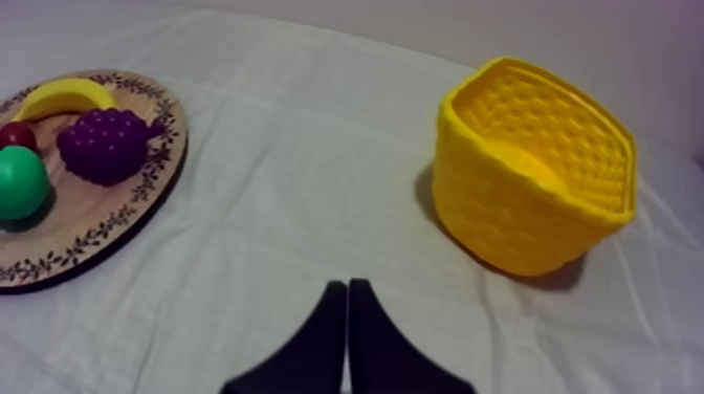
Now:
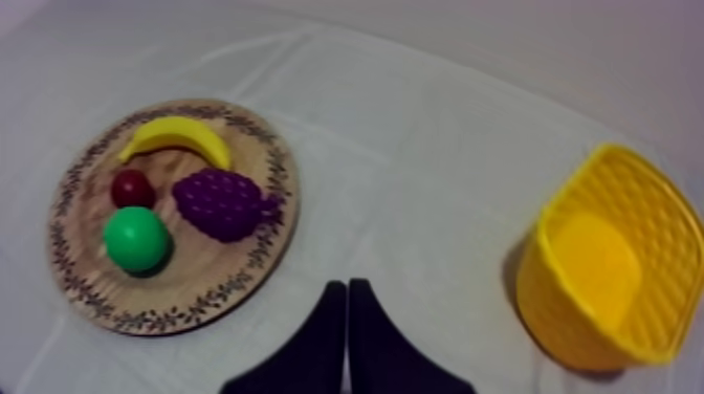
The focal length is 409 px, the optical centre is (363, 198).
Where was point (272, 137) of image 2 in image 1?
[162, 92]
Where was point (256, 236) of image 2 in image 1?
[141, 174]
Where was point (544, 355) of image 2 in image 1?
[484, 268]
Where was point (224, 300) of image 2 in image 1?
[104, 236]
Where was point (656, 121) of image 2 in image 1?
[550, 65]
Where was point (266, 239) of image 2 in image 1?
[152, 174]
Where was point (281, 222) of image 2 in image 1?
[167, 158]
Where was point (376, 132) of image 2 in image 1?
[266, 85]
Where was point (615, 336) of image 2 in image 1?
[560, 197]
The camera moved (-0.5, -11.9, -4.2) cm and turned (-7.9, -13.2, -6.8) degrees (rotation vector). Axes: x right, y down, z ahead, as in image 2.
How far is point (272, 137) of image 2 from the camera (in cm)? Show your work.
Match in image 1: (162, 92)
Lens distortion: too large to triangulate
Estimated depth ≈ 44.2 cm
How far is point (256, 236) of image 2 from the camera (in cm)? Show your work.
Match in image 1: (141, 174)
Lens distortion: too large to triangulate
Estimated depth ≈ 37.6 cm
